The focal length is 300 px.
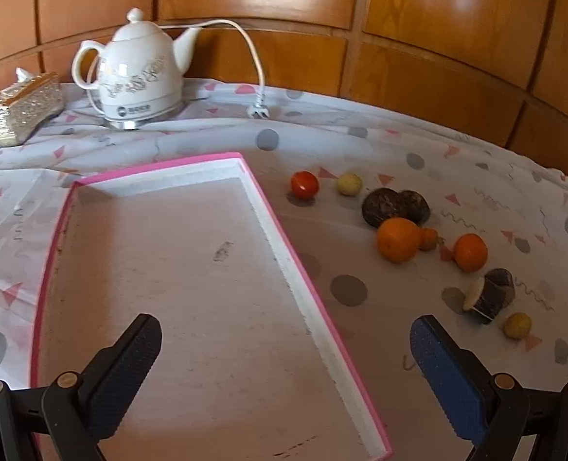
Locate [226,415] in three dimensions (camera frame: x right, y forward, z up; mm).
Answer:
(-33, 146, -106)

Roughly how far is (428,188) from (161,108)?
420 millimetres

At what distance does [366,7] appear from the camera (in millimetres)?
388

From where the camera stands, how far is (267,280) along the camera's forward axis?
22.2cm

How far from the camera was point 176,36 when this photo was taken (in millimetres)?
453

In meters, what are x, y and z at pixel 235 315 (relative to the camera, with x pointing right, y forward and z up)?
(-0.033, 0.197, -0.059)

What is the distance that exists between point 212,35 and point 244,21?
6.5cm

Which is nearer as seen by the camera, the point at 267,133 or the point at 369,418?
the point at 369,418

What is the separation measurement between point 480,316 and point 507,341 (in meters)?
0.044

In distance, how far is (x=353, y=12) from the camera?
0.403 meters

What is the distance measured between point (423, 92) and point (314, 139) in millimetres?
271

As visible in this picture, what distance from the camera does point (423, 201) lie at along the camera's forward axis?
300 millimetres

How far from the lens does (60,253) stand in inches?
7.77

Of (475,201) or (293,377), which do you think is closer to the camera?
(293,377)

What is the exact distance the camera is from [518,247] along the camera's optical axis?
30.1cm

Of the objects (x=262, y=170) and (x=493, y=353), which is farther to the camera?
(x=262, y=170)

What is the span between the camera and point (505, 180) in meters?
0.397

